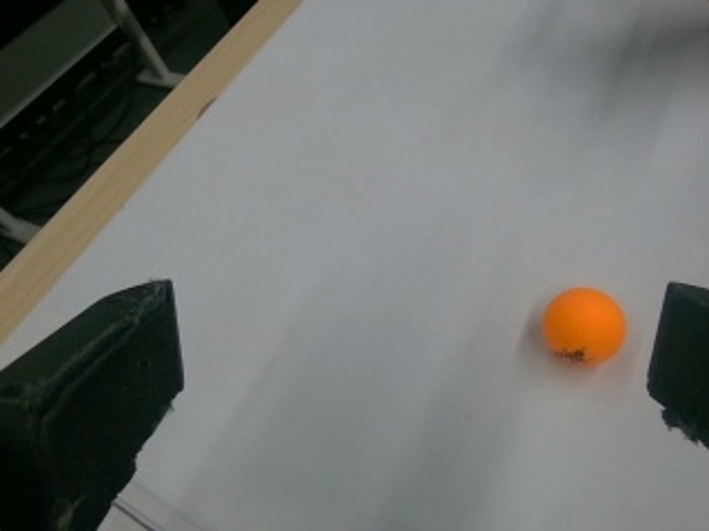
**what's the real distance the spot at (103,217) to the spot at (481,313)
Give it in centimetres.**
35.5 cm

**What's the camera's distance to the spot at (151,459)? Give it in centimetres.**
28.8 cm

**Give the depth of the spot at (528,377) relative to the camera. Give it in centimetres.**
25.9 cm

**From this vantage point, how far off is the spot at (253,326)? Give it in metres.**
0.323 m

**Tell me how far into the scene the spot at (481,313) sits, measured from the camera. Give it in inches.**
11.3 in

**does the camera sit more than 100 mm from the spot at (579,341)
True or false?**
true

